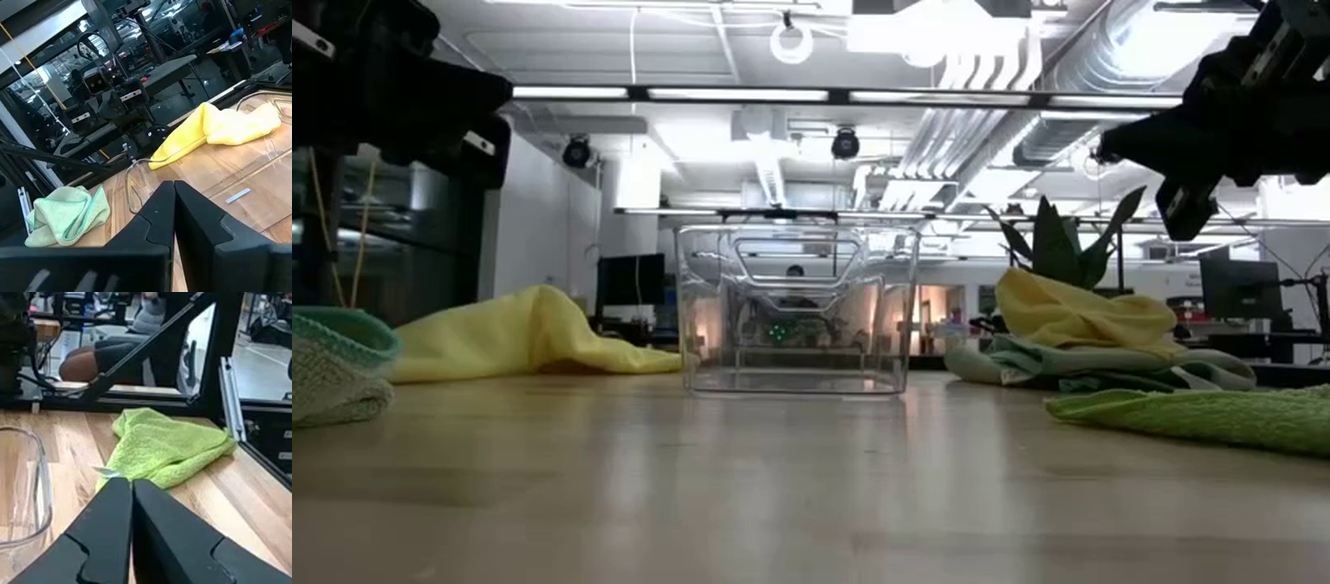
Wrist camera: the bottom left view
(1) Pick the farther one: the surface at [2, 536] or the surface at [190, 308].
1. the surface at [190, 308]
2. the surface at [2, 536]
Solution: 1
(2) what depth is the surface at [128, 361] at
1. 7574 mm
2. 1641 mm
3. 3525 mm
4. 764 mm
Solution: 4
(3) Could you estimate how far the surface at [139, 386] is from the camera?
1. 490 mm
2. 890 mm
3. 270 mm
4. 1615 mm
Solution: 2
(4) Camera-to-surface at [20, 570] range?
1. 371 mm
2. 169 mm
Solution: 1
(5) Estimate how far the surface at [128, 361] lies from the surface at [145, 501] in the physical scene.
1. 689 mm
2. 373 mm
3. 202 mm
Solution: 1
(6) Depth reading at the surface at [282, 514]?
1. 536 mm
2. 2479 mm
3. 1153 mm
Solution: 1
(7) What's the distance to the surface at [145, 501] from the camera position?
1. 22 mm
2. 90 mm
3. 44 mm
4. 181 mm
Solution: 2
